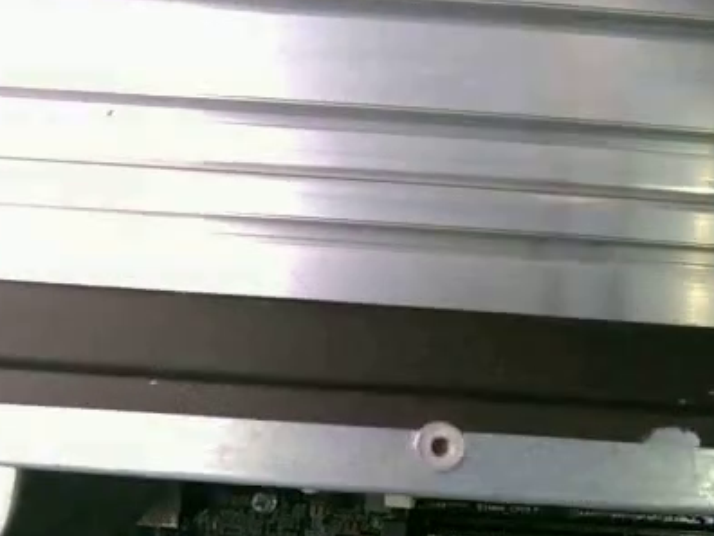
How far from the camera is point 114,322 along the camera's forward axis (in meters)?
0.072

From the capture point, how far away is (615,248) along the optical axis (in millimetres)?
245

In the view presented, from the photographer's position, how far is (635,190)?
0.246m

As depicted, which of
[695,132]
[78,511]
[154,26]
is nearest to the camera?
[78,511]

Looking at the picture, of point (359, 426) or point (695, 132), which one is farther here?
point (695, 132)

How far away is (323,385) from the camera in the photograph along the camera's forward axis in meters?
0.069

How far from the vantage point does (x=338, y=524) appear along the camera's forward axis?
0.212 meters

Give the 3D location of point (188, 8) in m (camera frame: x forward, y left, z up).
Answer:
(0.263, 0.058, 0.089)

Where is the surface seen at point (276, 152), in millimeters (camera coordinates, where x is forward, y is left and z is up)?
(259, 27, 40)

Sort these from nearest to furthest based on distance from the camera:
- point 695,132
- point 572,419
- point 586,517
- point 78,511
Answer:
point 572,419
point 78,511
point 586,517
point 695,132

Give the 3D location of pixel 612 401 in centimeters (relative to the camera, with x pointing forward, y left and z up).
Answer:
(6.7, -2.5, -1.3)

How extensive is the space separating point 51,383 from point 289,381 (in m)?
0.023

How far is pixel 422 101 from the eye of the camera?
0.253 metres

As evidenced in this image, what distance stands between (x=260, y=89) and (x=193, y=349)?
20.1cm

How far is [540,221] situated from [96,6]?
17.1cm

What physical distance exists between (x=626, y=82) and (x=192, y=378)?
221 millimetres

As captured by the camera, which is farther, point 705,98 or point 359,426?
point 705,98

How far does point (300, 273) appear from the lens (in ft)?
0.835

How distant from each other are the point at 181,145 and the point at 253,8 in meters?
0.054

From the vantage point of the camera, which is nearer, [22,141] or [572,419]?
[572,419]

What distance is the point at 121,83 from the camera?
264 millimetres

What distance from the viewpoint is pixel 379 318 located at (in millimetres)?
69

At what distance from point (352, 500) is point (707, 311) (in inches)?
5.45
